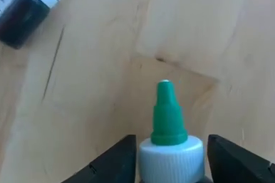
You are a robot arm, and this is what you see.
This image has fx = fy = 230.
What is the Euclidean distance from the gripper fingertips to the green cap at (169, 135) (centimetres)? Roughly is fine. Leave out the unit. 2
